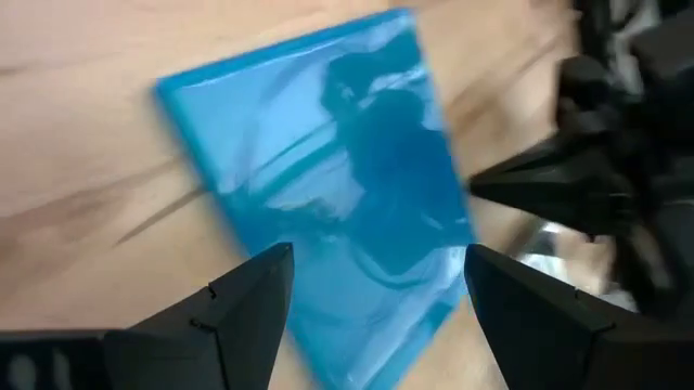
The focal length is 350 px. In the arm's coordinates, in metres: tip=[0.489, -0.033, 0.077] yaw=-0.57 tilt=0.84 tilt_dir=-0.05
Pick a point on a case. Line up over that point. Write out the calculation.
Case: pixel (358, 184)
Where the gripper would land: (283, 246)
Offset right in the picture: about 0.041 m
Offset up in the picture: about 0.029 m
Picture right, in the arm's axes = (cos(yaw), sin(yaw)) = (cos(-0.57), sin(-0.57)) = (0.842, -0.540)
Picture up, in the arm's axes = (-sin(yaw), cos(yaw)) = (0.540, 0.842)
Move = offset right * picture right + offset up * picture up = 0.041 * (0.842, -0.540) + 0.029 * (0.540, 0.842) = (0.050, 0.002) m
Goal = tip + move = (0.489, -0.033) + (0.050, 0.002) = (0.539, -0.031) m
Distance to move = sqrt(0.050^2 + 0.002^2) = 0.050 m
Lined up before moving (within 0.02 m)? 0.050 >= 0.02, so no
